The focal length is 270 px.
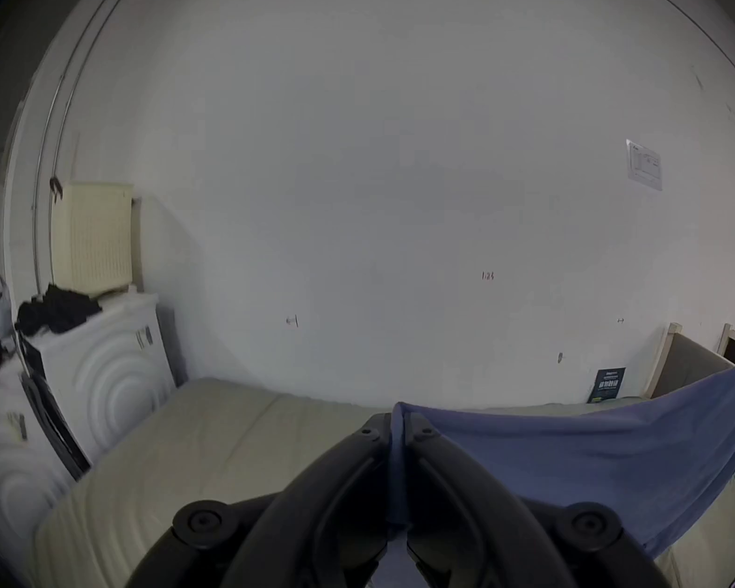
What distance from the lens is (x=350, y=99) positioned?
713mm

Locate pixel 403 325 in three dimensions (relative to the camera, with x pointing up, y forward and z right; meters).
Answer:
(-0.102, 0.843, 0.116)

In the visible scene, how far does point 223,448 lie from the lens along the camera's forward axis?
604 millimetres

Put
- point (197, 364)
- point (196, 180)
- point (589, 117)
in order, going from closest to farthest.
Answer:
1. point (589, 117)
2. point (196, 180)
3. point (197, 364)

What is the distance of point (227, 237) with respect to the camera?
887 mm

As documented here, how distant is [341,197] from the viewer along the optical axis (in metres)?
0.790

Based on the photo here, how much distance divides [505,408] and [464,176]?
0.819m

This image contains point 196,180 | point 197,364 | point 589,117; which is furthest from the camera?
point 197,364

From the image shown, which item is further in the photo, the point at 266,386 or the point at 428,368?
the point at 266,386

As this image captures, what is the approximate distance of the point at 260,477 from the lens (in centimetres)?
53.0

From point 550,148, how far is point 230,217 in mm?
1123

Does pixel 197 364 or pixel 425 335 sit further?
pixel 197 364

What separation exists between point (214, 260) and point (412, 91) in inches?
35.90

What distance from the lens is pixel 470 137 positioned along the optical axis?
2.238ft

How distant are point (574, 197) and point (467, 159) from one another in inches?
15.35

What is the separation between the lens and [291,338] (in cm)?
92.2

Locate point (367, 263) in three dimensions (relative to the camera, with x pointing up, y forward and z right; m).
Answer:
(0.095, 0.821, 0.001)

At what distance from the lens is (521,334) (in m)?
0.786

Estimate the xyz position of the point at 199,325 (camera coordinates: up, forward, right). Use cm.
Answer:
(-12.9, 100.0, -72.4)

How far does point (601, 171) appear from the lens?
60.9 cm

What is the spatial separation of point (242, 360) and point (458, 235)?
92.9 cm

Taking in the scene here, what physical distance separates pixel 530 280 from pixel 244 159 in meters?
1.061
